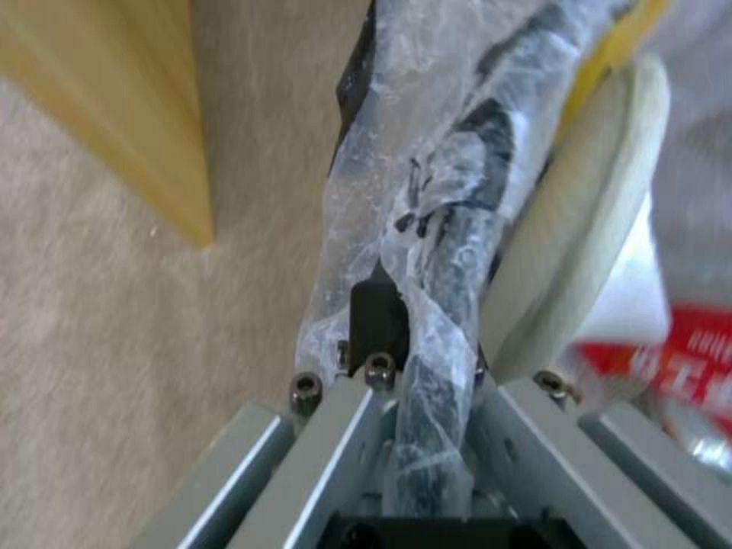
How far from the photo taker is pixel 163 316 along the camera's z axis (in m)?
0.489

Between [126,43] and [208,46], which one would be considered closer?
[126,43]

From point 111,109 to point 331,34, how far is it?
335mm

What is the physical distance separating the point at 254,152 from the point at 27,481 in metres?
0.421

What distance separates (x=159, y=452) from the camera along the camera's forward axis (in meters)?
0.452

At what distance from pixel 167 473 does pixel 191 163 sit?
0.289m

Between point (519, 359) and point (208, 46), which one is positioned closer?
point (519, 359)

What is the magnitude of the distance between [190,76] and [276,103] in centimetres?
12.2

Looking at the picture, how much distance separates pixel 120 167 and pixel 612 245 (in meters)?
0.382

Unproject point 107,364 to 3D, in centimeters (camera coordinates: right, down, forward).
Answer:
(-33.7, 8.5, 48.0)

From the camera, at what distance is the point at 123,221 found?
521 mm

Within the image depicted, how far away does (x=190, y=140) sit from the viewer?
483 millimetres

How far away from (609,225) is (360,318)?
8.1cm

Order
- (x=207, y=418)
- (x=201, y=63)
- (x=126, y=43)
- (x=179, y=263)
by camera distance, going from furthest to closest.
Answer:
(x=201, y=63) → (x=179, y=263) → (x=207, y=418) → (x=126, y=43)

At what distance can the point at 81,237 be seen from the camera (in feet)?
1.706

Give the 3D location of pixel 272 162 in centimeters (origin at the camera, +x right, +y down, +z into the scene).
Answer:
(-13.0, -12.0, 52.1)

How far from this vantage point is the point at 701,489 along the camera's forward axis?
2.67 inches

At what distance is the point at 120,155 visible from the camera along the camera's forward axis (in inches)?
12.87

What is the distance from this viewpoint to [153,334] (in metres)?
0.485

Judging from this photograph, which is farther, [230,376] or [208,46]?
[208,46]

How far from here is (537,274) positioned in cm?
12.8

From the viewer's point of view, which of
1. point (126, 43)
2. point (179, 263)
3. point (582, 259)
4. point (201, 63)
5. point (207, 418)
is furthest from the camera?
point (201, 63)

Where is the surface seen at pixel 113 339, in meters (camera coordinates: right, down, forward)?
(-0.332, 0.062, 0.486)
